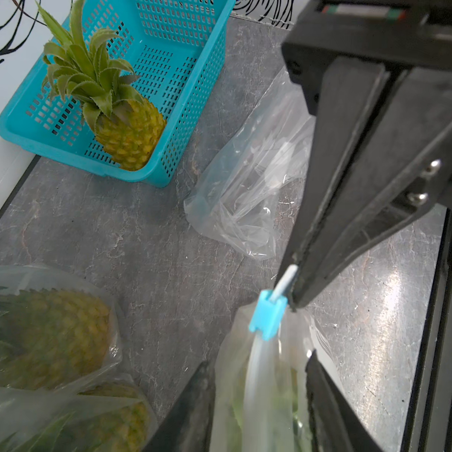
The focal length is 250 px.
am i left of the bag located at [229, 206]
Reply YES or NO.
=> NO.
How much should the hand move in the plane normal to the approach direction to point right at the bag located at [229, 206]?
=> 4.9 centimeters to the left, 7.2 centimeters down.
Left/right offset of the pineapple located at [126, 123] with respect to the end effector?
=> 16.7 centimeters to the left.
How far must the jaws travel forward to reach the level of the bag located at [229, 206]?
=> About 33.0 centimeters.
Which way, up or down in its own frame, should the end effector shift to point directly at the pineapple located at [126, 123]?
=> Up.
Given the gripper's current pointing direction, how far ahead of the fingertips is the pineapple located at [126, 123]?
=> About 27.9 centimeters.
